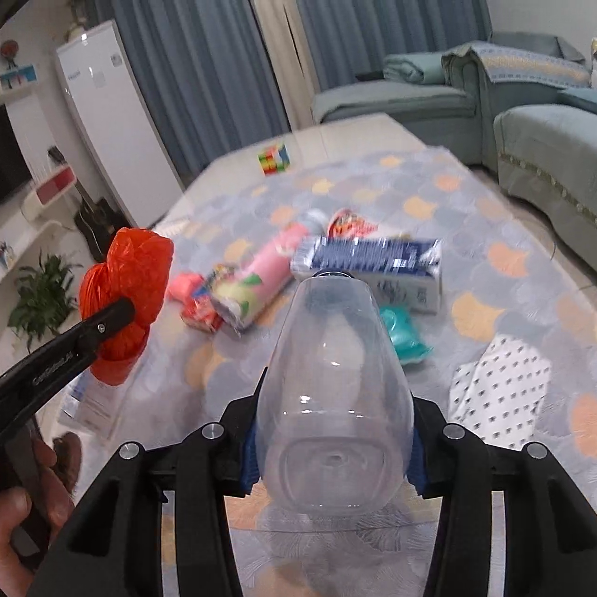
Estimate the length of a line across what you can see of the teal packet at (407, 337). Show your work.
Physical size ≈ 4.9 cm
Endpoints: (394, 306), (418, 362)
Apparent size = √((418 - 394)² + (362 - 306)²) = 61 px
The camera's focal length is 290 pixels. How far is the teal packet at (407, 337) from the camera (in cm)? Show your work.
Depth = focal length × physical size / apparent size = 290 × 4.9 / 61 = 23.3 cm
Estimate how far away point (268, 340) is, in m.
0.276
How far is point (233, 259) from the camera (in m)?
0.393
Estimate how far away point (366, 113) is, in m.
0.991
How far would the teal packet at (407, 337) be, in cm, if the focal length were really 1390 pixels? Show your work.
Depth = focal length × physical size / apparent size = 1390 × 4.9 / 61 = 111.7 cm
